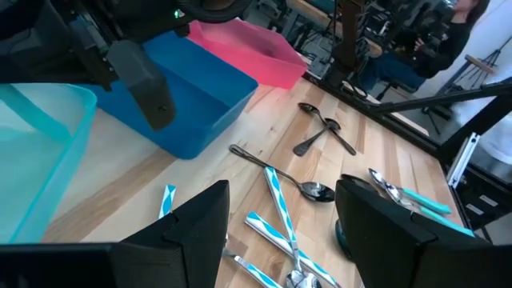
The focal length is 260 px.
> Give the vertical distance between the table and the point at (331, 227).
0.000 m
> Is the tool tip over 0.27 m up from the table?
no
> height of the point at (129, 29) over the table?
0.164 m
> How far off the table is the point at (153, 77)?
0.171 m
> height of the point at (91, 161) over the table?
0.000 m
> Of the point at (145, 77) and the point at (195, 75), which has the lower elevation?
the point at (195, 75)
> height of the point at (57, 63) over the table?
0.136 m
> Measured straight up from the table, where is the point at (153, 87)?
0.166 m
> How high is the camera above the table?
0.251 m
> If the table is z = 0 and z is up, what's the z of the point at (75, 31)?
0.162 m
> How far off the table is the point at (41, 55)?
0.141 m
